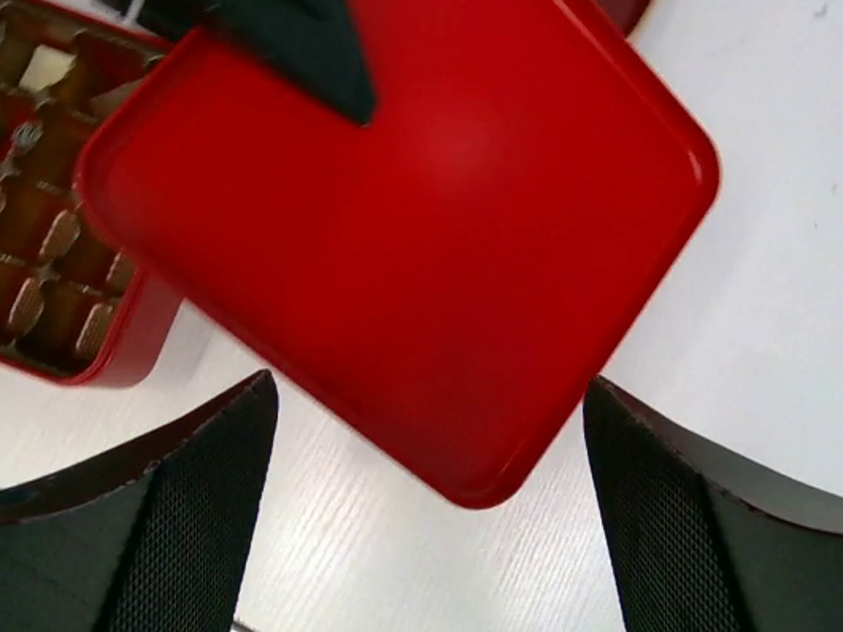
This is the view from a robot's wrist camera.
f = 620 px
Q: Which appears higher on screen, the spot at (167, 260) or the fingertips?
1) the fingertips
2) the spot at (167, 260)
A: 2
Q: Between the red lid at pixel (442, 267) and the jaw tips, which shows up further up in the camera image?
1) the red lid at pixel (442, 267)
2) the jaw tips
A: 1
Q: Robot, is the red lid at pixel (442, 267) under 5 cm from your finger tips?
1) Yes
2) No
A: 2
